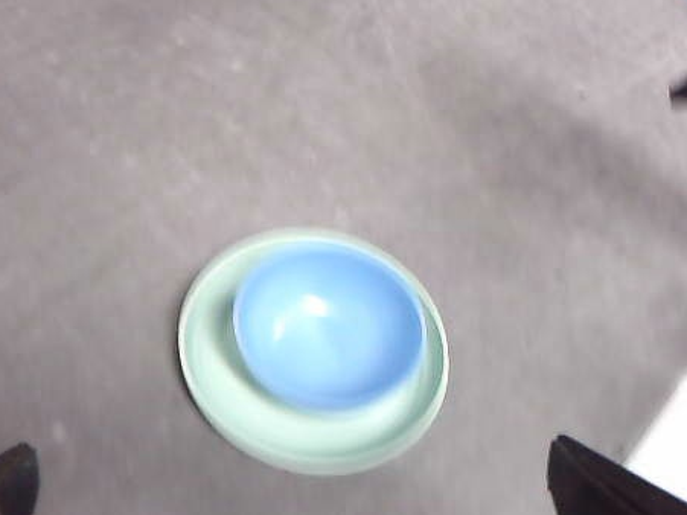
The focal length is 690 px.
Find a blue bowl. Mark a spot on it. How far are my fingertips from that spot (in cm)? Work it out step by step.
Where the fingertips would meet: at (301, 459), depth ≈ 12.3 cm
Blue bowl: at (331, 329), depth ≈ 54.0 cm
Ahead = object depth - fingertip depth = 54.0 - 12.3 = 41.7 cm
Right of the fingertips ≈ 2.6 cm
Down from the fingertips ≈ -0.1 cm
Straight-line distance = sqrt(ahead^2 + right^2 + down^2) = sqrt(41.7^2 + 2.6^2 + (-0.1)^2) = 41.8 cm
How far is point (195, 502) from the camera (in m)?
0.457
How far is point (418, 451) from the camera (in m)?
0.502
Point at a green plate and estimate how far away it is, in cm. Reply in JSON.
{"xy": [351, 441], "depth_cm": 48.8}
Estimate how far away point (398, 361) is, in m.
0.501
